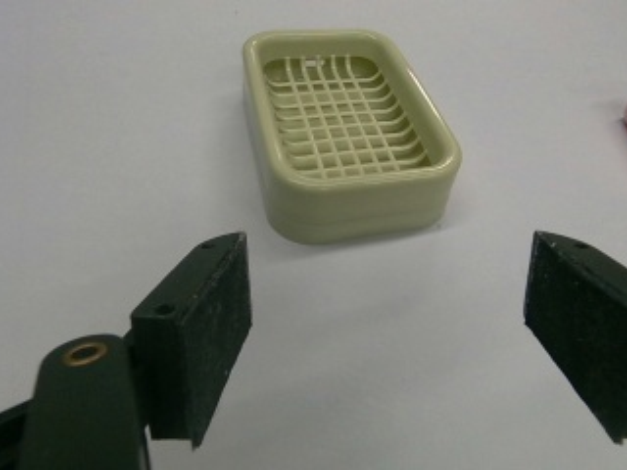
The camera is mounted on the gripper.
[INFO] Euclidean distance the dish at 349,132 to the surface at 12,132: 166 millimetres
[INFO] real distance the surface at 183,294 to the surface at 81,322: 107 millimetres
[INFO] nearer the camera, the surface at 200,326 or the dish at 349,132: the surface at 200,326
